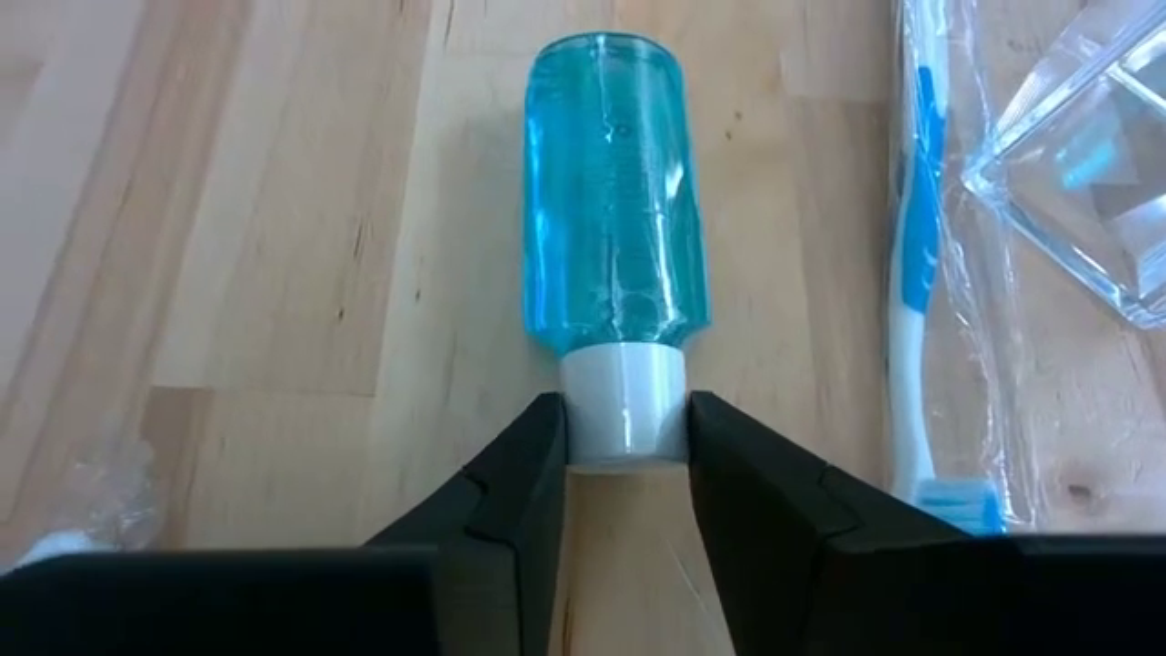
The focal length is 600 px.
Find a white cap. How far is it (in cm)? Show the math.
Pixel: (622, 376)
Edges: (621, 343), (627, 468)
Size in the image = √((627 − 621)² + (468 − 343)²) = 125 px
True size ≈ 2.0 cm
Distance = focal length × true size / size in the image = 600 × 2.0 / 125 = 9.6 cm
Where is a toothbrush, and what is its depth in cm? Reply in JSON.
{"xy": [961, 502], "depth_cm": 11.2}
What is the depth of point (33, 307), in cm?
11.9
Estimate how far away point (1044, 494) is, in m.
0.118
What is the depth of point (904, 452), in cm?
11.7
